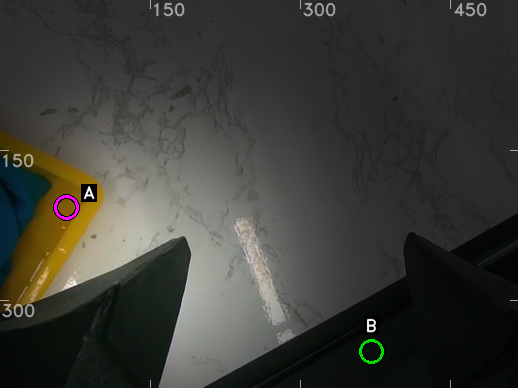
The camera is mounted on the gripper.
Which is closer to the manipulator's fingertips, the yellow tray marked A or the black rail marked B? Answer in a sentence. Of the yellow tray marked A and the black rail marked B, the one closer to the gripper's fingertips is the yellow tray.
